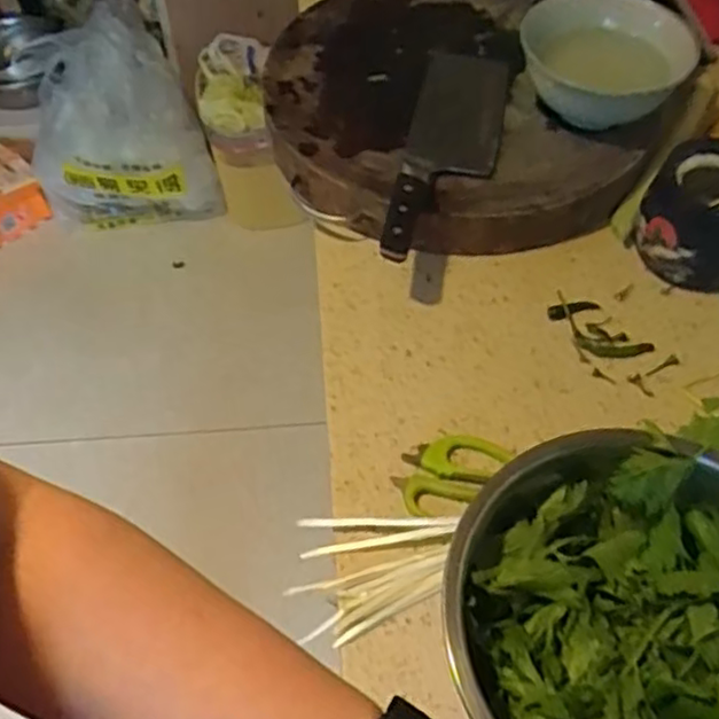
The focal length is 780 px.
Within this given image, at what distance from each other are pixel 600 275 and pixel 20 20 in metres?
1.684

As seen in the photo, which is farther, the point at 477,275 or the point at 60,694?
the point at 477,275

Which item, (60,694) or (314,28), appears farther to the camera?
(314,28)

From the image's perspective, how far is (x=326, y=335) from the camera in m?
0.653

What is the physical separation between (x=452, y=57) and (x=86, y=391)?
1.160m

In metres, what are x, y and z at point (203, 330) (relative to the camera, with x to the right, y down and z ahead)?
(-0.340, -0.062, 1.696)

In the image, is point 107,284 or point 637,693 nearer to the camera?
point 637,693

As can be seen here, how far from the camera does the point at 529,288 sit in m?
0.686

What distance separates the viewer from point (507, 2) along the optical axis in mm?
853

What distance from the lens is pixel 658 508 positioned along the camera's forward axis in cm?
48.1

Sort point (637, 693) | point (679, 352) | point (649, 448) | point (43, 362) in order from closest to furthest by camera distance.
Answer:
point (637, 693), point (649, 448), point (679, 352), point (43, 362)

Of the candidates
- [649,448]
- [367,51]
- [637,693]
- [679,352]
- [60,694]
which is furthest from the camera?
[367,51]

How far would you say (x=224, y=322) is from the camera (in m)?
1.691

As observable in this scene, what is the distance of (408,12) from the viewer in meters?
0.839

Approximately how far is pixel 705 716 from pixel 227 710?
271 millimetres

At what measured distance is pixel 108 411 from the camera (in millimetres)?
1657

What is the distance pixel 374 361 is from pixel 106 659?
0.376 meters

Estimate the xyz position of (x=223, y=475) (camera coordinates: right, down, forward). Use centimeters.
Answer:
(-25.2, 21.4, 144.2)

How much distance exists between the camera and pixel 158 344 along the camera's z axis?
66.74 inches

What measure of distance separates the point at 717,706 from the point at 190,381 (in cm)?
137.7

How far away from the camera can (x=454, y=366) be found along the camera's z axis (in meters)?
0.641

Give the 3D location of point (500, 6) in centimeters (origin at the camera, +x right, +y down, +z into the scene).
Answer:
(15.4, -38.6, 85.1)

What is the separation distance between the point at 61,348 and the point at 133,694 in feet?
4.908
